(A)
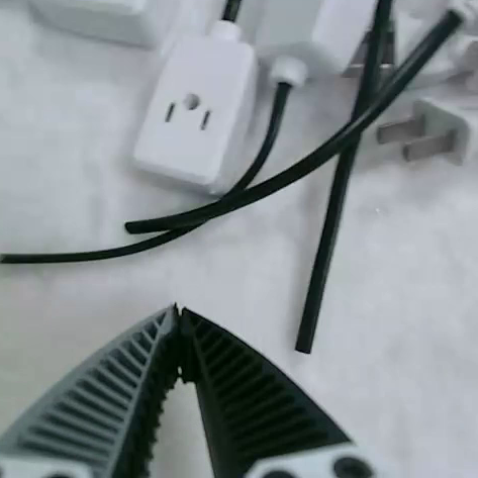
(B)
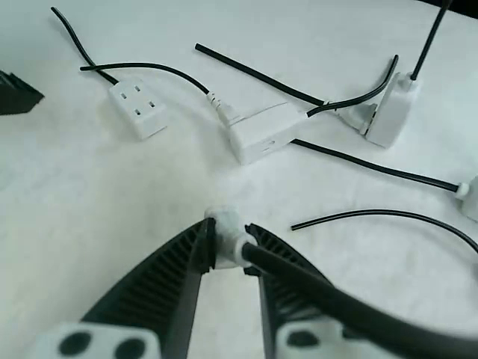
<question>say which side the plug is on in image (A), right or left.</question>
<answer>Right.</answer>
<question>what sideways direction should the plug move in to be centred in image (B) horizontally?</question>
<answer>Right.</answer>
